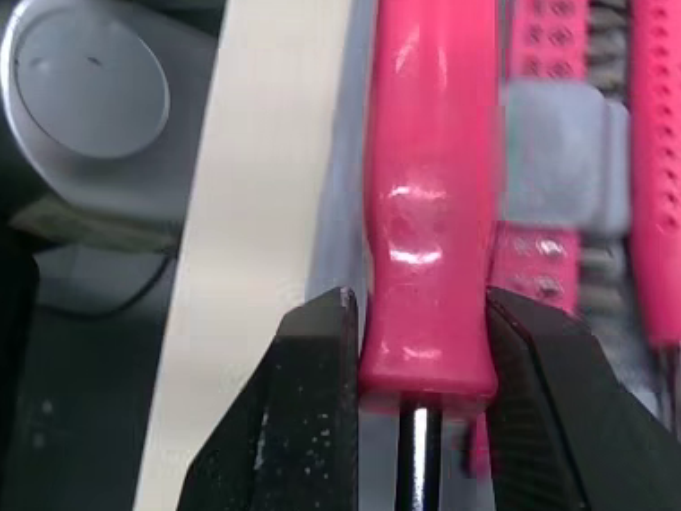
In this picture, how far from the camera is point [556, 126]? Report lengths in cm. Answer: around 13.7 centimetres
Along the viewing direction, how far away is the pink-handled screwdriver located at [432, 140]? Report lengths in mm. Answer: around 95 millimetres
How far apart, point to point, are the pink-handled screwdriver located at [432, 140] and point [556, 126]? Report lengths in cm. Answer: around 5.2 centimetres
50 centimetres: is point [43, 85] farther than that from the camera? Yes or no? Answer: no
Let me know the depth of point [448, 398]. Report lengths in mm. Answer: around 85 millimetres
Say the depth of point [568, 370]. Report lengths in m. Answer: around 0.072 metres
